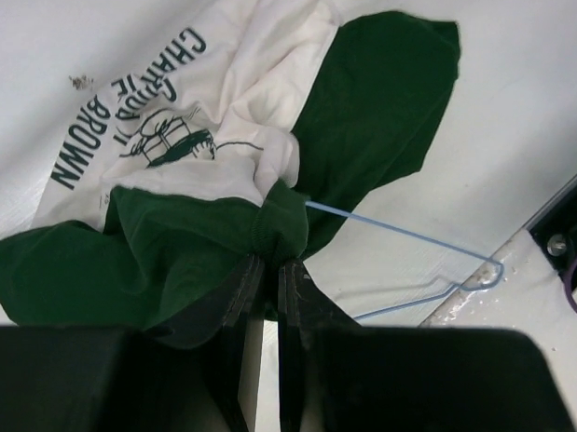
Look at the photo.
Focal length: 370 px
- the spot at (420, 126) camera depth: 0.369 m
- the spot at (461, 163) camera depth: 0.426 m
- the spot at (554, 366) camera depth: 0.488 m
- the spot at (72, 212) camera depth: 0.336 m
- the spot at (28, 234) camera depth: 0.331 m
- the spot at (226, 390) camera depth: 0.069 m
